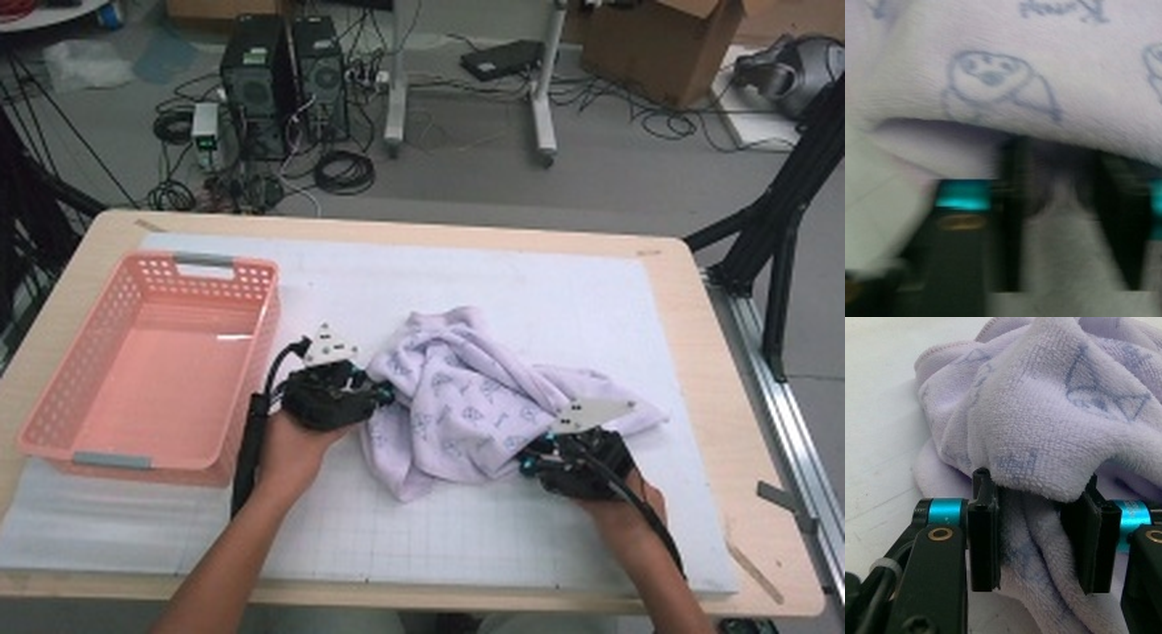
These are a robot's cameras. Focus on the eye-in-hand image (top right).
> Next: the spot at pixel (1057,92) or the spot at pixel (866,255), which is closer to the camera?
spot at pixel (1057,92)
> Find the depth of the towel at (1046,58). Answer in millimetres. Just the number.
85
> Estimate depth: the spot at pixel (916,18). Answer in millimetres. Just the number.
91
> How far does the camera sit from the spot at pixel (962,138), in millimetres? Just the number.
98
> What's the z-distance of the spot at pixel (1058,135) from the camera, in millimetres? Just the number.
85
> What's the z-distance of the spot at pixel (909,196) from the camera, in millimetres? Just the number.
109
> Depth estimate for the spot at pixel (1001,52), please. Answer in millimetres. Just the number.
86
